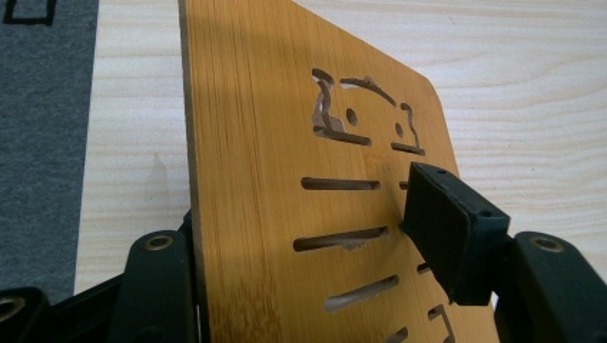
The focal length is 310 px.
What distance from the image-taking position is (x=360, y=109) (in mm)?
114

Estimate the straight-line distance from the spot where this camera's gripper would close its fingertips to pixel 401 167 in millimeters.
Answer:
33

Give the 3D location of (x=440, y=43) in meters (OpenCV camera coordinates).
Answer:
(0.080, -0.075, 0.181)

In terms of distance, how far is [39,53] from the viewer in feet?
2.43

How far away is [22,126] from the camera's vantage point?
699 mm

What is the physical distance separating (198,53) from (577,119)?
21.7cm

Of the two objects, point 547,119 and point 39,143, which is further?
point 39,143

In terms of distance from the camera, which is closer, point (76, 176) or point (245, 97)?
point (245, 97)

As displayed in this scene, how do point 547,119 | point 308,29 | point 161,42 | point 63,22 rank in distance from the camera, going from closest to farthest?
point 308,29
point 161,42
point 547,119
point 63,22

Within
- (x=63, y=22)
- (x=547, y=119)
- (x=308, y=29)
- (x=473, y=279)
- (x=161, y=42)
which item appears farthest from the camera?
(x=63, y=22)

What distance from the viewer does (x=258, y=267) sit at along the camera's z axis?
7.0 cm

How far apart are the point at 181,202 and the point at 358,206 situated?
0.273 ft

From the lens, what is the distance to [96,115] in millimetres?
142

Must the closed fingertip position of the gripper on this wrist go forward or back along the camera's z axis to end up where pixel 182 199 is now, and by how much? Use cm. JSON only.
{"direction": "forward", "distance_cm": 2.5}

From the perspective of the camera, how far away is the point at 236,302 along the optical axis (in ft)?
0.21

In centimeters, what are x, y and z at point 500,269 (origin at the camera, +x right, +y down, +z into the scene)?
(4.6, 2.3, 7.2)

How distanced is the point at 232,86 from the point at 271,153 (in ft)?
0.06

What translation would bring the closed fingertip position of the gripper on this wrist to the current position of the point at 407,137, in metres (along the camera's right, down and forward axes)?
(0.036, -0.023, 0.024)

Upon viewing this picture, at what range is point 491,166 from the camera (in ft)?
0.55

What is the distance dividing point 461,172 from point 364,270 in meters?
0.10

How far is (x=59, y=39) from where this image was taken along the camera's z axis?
2.481ft

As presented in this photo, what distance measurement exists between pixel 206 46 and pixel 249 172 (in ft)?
0.11

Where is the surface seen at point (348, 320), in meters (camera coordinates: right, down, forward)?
(0.012, 0.039, 0.081)

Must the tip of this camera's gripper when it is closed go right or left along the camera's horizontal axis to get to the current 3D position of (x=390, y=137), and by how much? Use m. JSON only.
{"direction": "right", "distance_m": 0.025}

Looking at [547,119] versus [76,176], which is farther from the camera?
[76,176]

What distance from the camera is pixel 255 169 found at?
3.03 inches

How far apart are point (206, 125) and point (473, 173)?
14.6cm
